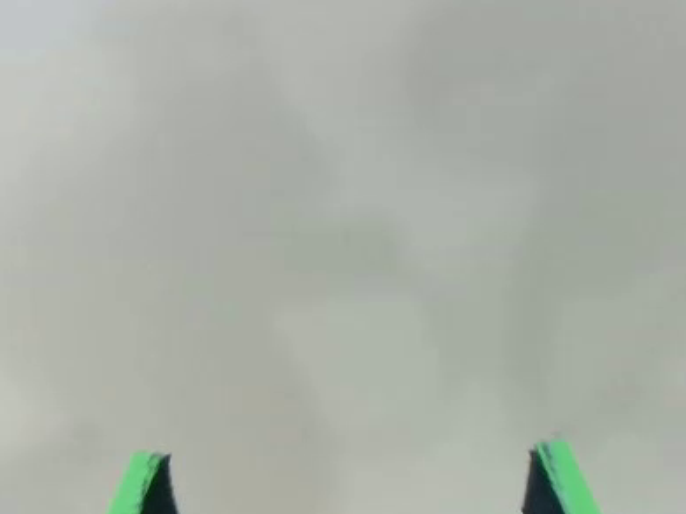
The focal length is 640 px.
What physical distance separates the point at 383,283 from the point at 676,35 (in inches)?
8.62

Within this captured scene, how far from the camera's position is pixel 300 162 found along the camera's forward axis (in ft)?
0.97

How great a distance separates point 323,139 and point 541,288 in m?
0.13

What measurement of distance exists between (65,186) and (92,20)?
8.8cm

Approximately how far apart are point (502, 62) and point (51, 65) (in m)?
0.23

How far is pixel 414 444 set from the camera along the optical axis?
0.29 meters

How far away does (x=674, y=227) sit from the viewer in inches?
11.94

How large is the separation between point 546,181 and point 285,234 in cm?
13.0

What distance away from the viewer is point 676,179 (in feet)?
1.00

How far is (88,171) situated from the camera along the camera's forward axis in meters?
0.29

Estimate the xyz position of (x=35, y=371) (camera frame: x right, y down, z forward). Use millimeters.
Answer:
(-149, 54, 281)

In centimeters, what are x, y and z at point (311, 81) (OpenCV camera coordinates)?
(-1.5, -8.4, 29.8)

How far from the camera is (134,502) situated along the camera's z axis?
0.12m

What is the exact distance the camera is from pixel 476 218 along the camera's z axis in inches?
11.72

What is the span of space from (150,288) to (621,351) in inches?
9.18

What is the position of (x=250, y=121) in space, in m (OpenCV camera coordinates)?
(-0.044, -0.064, 0.295)

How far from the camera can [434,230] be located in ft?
0.97

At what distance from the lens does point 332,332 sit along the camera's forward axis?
0.952 ft
